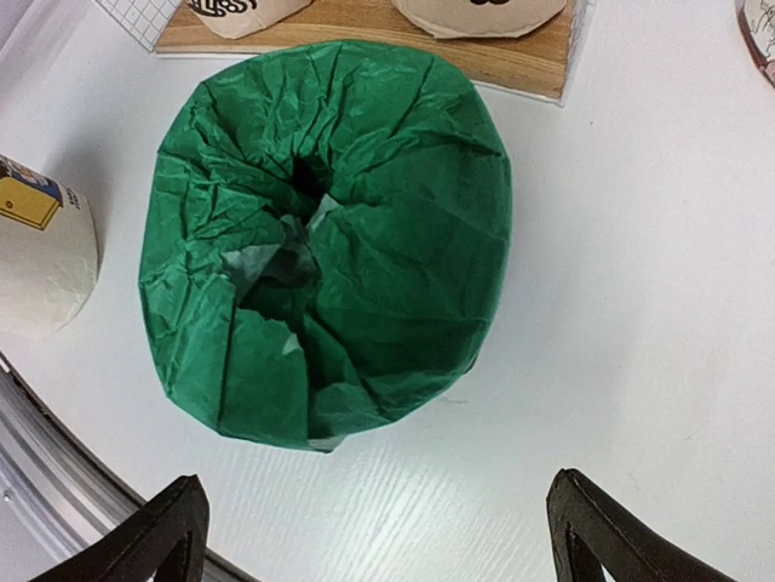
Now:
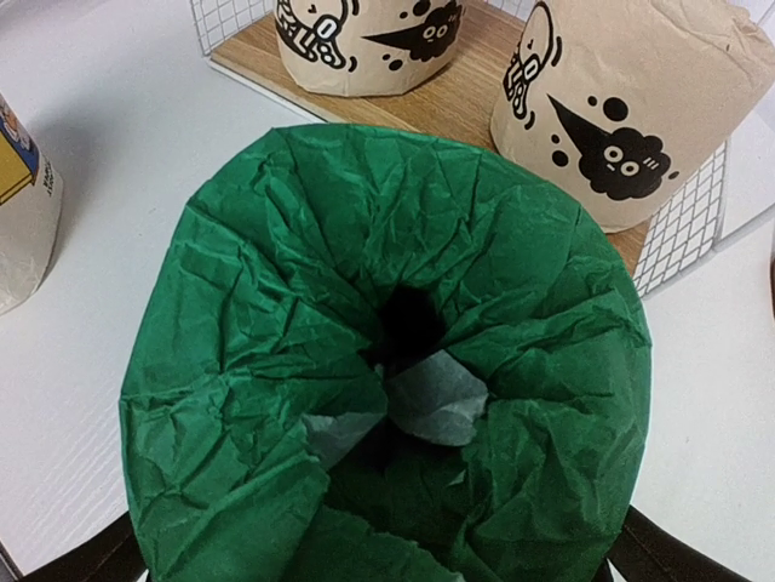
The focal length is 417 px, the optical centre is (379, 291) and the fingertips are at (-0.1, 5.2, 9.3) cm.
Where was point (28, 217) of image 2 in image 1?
[68, 231]
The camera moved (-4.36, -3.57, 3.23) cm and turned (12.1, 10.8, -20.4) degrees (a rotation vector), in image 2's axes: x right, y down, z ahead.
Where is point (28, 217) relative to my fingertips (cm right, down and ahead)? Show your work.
Same point in image 1: (68, 231)
Lens distortion: too large to triangulate
Depth by eye ≈ 15.9 cm
Right of the camera ≈ -18.0 cm
Down from the camera ≈ -3.8 cm
From the fingertips = (right, down, depth) − fingertips = (-18.0, -3.8, 15.9) − (-0.1, 5.2, 9.3) = (-17.9, -9.0, 6.6) cm
Would the fingertips close on that exact spot? no
